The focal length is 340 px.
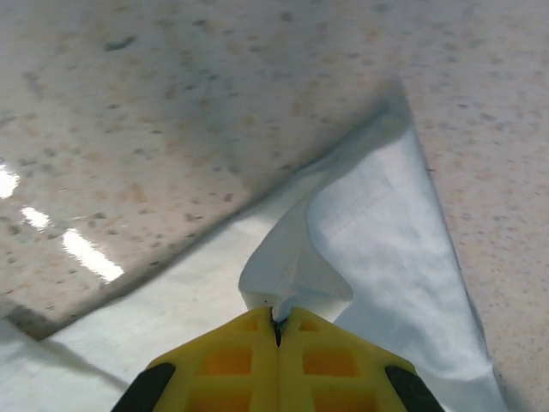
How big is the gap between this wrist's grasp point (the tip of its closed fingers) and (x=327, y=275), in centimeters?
2.4

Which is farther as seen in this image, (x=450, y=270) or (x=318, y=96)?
(x=450, y=270)

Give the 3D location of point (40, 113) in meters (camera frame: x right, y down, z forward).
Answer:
(-0.066, -0.026, 0.093)

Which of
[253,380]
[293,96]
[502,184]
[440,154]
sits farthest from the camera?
[502,184]

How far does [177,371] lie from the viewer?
6.1cm

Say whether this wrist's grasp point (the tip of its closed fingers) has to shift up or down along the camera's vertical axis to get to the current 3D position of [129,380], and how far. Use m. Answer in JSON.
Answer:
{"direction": "down", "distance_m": 0.042}

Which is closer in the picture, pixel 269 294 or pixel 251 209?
pixel 269 294

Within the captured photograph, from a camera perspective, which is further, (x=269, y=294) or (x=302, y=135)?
(x=302, y=135)

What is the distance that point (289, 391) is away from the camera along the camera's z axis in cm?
5.5

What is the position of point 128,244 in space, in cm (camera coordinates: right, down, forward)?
(-5.2, 1.4, 11.8)

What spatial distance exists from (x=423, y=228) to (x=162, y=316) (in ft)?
0.399

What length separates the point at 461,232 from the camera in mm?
172

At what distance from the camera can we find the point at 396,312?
0.583 feet

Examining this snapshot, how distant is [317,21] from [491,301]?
0.663 ft

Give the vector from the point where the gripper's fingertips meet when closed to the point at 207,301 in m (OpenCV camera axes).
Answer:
(-0.029, 0.006, 0.046)

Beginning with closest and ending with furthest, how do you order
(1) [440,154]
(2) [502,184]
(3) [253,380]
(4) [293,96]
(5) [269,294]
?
(3) [253,380] → (5) [269,294] → (4) [293,96] → (1) [440,154] → (2) [502,184]

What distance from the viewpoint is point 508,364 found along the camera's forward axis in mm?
256

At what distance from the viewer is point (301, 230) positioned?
122 millimetres

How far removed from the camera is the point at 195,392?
5.7 cm

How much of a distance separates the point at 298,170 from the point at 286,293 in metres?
0.053

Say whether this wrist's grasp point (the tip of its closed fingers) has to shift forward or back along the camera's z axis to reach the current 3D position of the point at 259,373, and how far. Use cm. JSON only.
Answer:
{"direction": "back", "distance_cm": 3.3}

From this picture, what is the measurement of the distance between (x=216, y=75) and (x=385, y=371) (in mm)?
91

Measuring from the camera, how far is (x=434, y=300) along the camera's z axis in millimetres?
183

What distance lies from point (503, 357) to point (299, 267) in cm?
24.3

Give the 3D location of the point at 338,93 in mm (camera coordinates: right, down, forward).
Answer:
(23, -40, 119)

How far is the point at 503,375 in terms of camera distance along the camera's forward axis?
0.859 feet

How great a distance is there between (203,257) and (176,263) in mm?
11
